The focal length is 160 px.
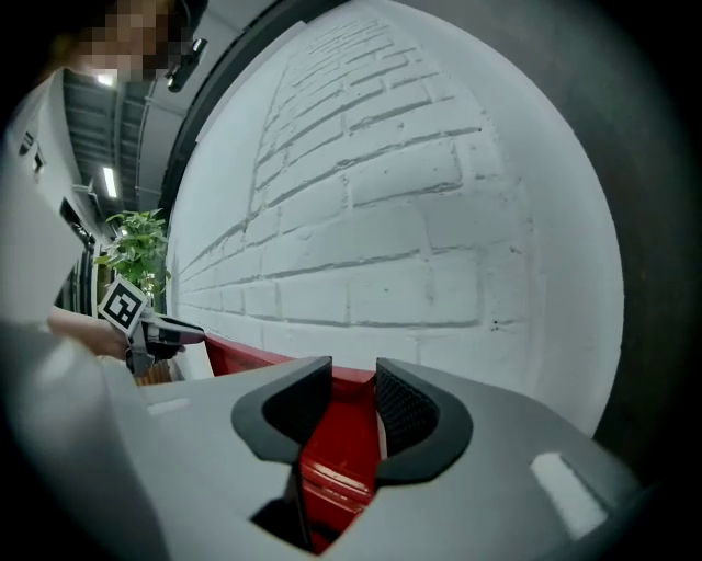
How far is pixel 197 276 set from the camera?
48.4 centimetres

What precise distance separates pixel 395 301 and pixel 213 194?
675 millimetres

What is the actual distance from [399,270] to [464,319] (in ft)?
0.23

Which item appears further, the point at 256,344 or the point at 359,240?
the point at 256,344

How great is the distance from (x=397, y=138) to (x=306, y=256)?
177 mm

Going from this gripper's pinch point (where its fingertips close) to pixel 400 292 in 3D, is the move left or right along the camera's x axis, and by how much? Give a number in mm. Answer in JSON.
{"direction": "right", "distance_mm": 51}

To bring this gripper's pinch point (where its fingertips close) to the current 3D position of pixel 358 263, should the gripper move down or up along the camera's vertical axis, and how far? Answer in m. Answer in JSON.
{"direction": "up", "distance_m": 0.068}

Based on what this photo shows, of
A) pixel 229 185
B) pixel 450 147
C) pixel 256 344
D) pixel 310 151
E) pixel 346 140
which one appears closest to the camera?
pixel 450 147

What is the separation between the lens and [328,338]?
0.18 meters

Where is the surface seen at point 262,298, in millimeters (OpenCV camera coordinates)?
(-146, 33, 250)

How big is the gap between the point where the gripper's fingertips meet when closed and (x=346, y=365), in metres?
0.08

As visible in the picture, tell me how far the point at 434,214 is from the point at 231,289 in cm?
38.7

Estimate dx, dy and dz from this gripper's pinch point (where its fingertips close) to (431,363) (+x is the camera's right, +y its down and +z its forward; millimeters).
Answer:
(76, 21, 21)

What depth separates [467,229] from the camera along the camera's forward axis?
0.390ft

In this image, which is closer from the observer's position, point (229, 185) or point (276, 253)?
point (276, 253)

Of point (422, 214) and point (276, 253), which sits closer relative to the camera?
point (422, 214)

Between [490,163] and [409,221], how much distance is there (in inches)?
3.81

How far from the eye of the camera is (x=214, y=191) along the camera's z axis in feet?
1.43

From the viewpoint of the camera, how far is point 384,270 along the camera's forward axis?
0.504 ft

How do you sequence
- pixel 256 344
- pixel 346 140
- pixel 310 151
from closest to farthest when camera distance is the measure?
pixel 346 140 < pixel 310 151 < pixel 256 344

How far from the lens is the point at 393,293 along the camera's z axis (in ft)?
0.49

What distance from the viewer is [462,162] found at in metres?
0.12

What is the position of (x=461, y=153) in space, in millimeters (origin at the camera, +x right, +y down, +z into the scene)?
(103, -118, 118)

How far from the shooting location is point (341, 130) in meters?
0.19

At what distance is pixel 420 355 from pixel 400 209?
5.33 inches

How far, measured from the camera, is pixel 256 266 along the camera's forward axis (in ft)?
0.86

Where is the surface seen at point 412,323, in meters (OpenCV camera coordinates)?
(0.053, 0.040, 0.139)
